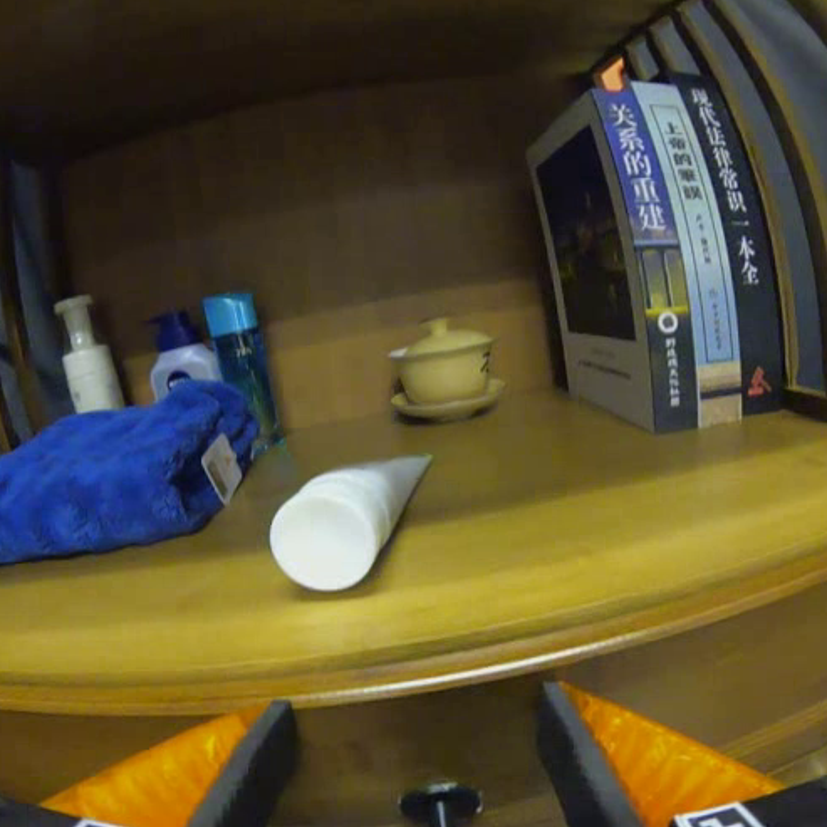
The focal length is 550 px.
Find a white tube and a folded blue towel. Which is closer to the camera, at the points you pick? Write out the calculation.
White tube: pixel (344, 522), depth ~ 18.5 cm
Folded blue towel: pixel (106, 477), depth ~ 24.8 cm
Compare the depths: 18.5 < 24.8
Closer: white tube
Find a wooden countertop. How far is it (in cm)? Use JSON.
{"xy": [592, 535], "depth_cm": 20.2}
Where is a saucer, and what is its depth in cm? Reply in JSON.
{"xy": [448, 408], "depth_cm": 40.1}
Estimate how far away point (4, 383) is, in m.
0.328
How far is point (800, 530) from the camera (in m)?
0.170
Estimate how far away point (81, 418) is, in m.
0.367
